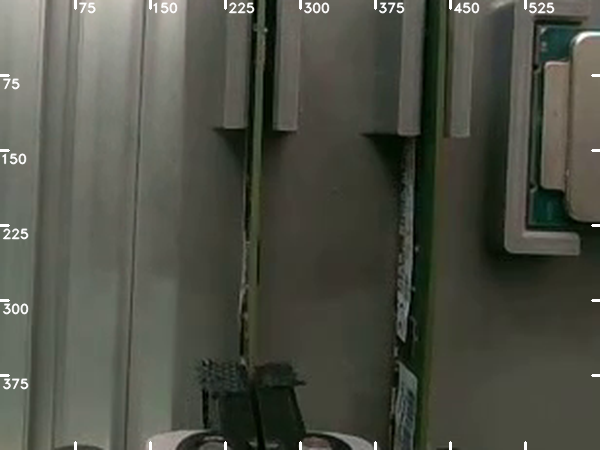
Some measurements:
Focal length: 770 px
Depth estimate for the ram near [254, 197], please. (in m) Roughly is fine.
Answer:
0.17 metres
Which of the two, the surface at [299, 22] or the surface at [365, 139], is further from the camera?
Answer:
the surface at [365, 139]
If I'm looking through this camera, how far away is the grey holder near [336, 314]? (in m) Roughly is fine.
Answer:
0.19 metres
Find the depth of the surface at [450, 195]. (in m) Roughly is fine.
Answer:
0.19 metres
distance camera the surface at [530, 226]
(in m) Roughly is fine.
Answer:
0.18 metres
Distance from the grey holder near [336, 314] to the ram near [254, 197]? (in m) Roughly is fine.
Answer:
0.04 metres
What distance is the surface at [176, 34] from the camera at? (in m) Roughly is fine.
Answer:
0.18 metres
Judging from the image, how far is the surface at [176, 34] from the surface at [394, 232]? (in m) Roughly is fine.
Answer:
0.07 metres
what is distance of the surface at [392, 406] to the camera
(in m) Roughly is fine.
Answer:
0.19 metres
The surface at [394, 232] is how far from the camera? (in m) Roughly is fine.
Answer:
0.19 metres
